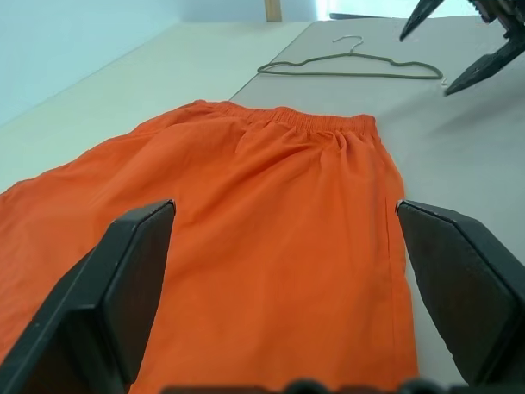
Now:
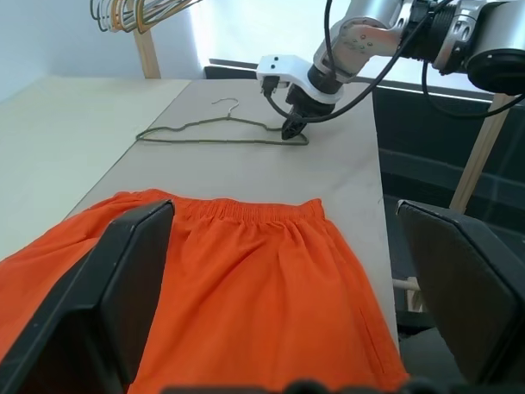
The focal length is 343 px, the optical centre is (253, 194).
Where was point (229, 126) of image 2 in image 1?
[352, 61]
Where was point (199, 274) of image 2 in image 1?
[316, 181]
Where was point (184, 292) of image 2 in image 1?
[300, 194]
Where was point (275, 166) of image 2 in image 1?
[400, 98]
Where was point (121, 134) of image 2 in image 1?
[243, 68]
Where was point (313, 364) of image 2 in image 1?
hidden
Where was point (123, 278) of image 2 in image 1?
on the gripper
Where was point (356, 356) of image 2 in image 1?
hidden
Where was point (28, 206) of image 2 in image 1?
hidden
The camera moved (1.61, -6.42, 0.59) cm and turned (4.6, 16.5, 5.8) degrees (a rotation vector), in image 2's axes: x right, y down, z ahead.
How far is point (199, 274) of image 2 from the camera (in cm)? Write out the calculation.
Same point in image 1: (316, 181)
Lens distortion: small
With the camera's turn undone = (316, 181) rotated by (-4.6, -16.5, -5.8) degrees = (216, 207)
Disparity in y = 207 − 274 = -67 px
Pixels from centre = 207 − 194 = 13 px
Depth = (focal length × move down − pixels from centre × move ahead) ÷ disparity = (343 × (-6.42) − 13 × 0.59) ÷ (-67) = (-2202.06 − 7.67) ÷ (-67) = -2209.73 ÷ (-67) = 33.0 cm
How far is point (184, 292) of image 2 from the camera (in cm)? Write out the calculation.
Same point in image 1: (300, 194)
Lens distortion: small
With the camera's turn undone = (300, 194) rotated by (-4.6, -16.5, -5.8) degrees = (202, 222)
Disparity in y = 222 − 292 = -70 px
Pixels from centre = 222 − 194 = 28 px
Depth = (focal length × move down − pixels from centre × move ahead) ÷ disparity = (343 × (-6.42) − 28 × 0.59) ÷ (-70) = (-2202.06 − 16.52) ÷ (-70) = -2218.58 ÷ (-70) = 31.7 cm
